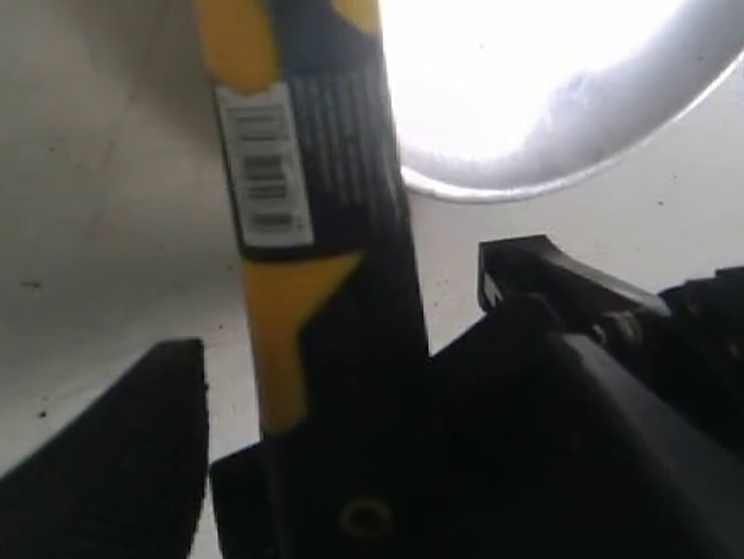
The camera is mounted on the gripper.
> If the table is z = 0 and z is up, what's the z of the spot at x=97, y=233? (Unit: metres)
about 0.000 m
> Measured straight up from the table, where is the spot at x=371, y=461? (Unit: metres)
about 0.080 m
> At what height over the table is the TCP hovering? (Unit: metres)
about 0.072 m
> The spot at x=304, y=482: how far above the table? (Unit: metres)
about 0.077 m
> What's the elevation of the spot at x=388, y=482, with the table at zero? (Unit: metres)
about 0.083 m
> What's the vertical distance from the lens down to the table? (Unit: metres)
about 0.135 m
